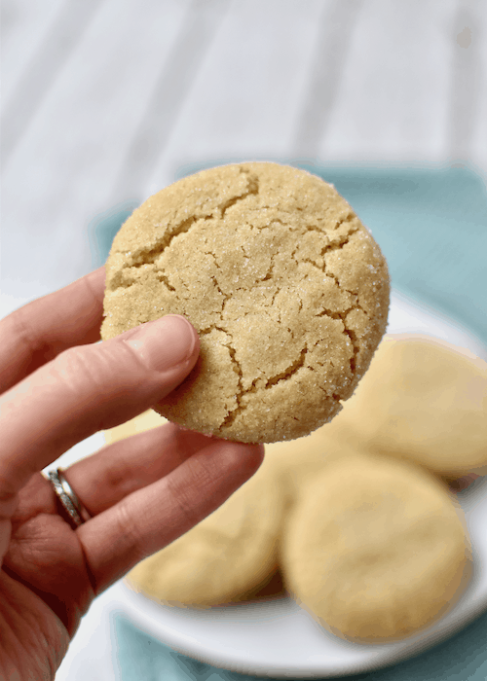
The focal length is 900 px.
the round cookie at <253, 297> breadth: 6.8 cm
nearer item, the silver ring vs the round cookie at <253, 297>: the round cookie
